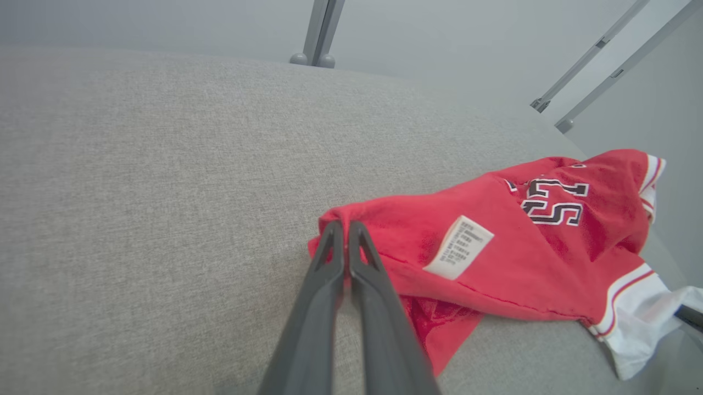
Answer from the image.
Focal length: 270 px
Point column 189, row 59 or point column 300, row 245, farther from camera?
Between point column 189, row 59 and point column 300, row 245, the object deeper in the scene is point column 189, row 59.
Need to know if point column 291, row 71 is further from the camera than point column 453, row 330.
yes
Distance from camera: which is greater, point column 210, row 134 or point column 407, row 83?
From the camera's viewpoint, the farther of point column 210, row 134 and point column 407, row 83 is point column 407, row 83.
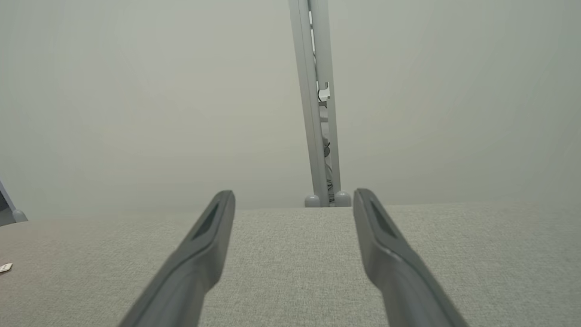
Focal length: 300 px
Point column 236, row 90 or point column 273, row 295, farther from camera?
Between point column 236, row 90 and point column 273, row 295, the object deeper in the scene is point column 236, row 90.
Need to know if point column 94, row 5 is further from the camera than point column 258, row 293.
yes
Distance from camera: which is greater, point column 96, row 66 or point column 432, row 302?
From the camera's viewpoint, the farther of point column 96, row 66 and point column 432, row 302 is point column 96, row 66.
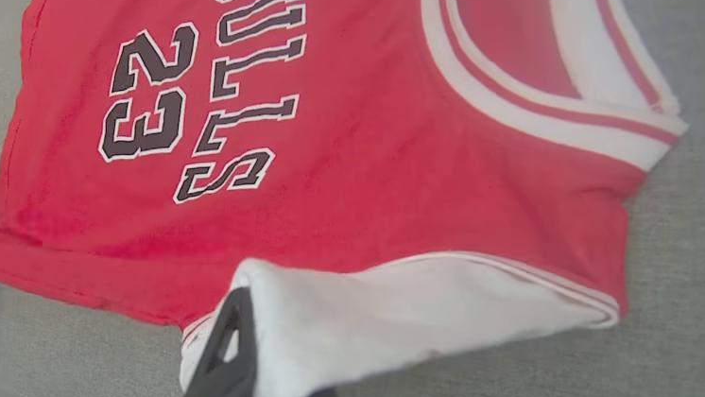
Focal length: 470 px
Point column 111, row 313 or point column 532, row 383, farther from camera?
Between point column 111, row 313 and point column 532, row 383, the object deeper in the scene is point column 111, row 313.
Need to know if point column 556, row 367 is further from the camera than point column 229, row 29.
no
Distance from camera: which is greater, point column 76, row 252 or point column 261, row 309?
From the camera's viewpoint, the farther of point column 76, row 252 and point column 261, row 309 is point column 76, row 252.
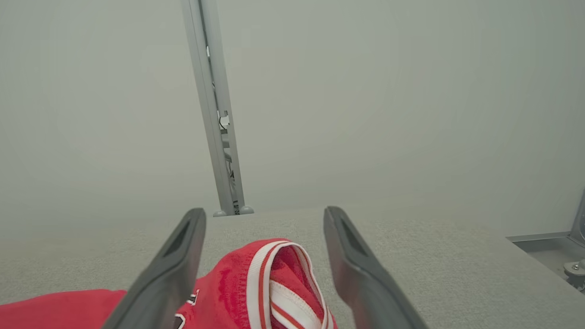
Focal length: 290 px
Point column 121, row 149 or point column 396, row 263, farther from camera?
Between point column 121, row 149 and point column 396, row 263, the object deeper in the scene is point column 121, row 149.
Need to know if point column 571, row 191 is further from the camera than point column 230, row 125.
yes
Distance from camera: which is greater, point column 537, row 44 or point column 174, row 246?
From the camera's viewpoint, the farther of point column 537, row 44 and point column 174, row 246 is point column 537, row 44.
